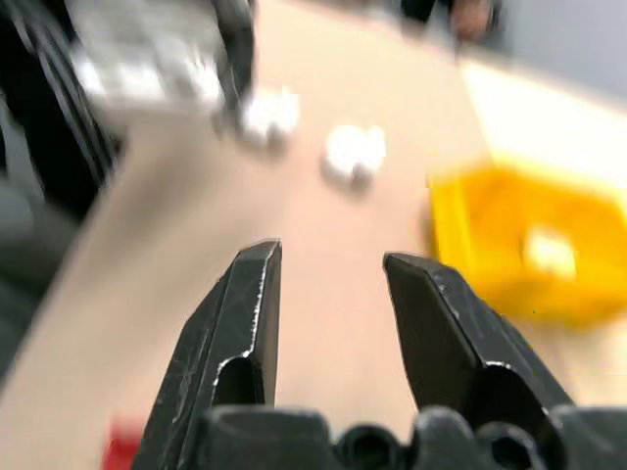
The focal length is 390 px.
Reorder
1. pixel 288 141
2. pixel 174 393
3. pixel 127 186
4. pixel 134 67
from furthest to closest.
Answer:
pixel 288 141 → pixel 127 186 → pixel 134 67 → pixel 174 393

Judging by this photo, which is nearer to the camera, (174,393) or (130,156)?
(174,393)

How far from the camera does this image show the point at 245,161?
1.063 ft

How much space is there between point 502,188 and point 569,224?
0.087m

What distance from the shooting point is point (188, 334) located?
0.063 meters

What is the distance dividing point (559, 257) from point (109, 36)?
0.364 metres

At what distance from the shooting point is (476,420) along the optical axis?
62 millimetres

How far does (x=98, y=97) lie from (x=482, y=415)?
0.520 ft

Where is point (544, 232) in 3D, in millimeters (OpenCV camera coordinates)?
(219, -1, 357)

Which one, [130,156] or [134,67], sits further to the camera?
[130,156]

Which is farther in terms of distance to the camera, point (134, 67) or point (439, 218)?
point (439, 218)

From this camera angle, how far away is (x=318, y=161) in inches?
13.78

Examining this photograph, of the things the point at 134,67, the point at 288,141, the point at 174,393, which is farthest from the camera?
the point at 288,141

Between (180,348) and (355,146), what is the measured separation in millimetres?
307

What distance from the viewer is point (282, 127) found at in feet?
1.083

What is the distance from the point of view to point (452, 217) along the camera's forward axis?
0.303 meters

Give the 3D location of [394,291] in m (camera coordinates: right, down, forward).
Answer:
(0.020, 0.014, 0.092)

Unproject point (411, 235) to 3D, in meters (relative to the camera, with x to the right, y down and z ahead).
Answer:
(0.087, 0.001, 0.328)

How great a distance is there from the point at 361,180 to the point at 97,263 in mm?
219

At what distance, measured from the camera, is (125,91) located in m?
0.146

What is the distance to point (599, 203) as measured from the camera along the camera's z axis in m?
0.338

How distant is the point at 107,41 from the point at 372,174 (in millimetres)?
255

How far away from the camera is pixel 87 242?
0.795 feet
